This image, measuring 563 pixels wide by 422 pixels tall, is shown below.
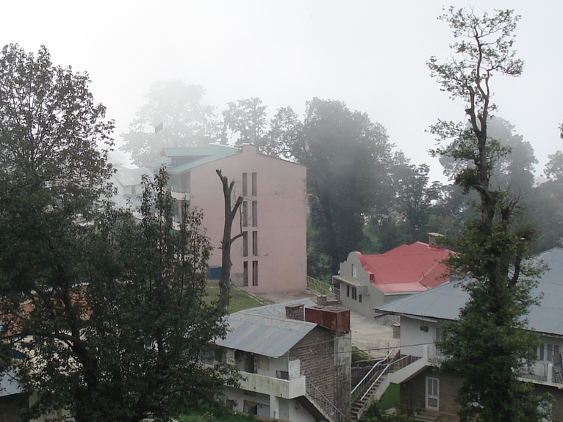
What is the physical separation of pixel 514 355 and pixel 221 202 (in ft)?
140

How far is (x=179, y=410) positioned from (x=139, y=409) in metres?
0.92

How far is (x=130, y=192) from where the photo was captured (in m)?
66.2

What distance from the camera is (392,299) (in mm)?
56009

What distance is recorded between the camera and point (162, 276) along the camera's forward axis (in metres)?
15.7

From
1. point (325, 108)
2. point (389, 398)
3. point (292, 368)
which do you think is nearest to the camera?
point (292, 368)

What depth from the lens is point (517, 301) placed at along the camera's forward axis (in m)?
18.3

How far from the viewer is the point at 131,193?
67.3 metres

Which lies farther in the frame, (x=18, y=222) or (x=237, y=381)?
(x=237, y=381)

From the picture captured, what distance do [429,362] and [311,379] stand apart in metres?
7.01

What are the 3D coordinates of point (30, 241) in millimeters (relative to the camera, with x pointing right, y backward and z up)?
(-4966, -14743, -597)

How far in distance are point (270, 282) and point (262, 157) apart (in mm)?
9680

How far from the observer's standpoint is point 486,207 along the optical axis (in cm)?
1865

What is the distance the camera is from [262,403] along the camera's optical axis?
31.1 m

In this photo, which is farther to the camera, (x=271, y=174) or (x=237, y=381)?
(x=271, y=174)

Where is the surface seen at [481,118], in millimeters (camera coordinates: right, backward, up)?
(4759, -19211, 2216)

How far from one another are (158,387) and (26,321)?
2.97m

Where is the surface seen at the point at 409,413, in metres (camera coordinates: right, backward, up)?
(5.81, -36.02, -9.34)

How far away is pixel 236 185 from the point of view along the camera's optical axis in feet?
189

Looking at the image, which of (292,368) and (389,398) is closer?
(292,368)

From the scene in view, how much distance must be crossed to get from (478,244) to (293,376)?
1419 centimetres

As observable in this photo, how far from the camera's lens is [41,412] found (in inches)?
583

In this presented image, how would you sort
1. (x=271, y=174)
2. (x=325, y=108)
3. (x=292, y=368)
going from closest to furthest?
(x=292, y=368) → (x=271, y=174) → (x=325, y=108)
